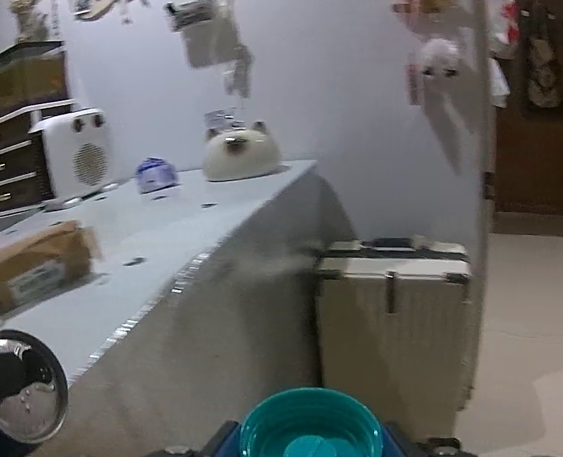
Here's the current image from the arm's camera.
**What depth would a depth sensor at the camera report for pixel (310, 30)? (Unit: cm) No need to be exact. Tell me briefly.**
I'd estimate 104 centimetres.

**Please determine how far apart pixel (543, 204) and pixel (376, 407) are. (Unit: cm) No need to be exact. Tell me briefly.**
roughly 247 centimetres

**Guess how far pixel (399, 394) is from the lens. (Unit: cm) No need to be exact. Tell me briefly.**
About 100 centimetres.

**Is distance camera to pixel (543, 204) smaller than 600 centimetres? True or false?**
true

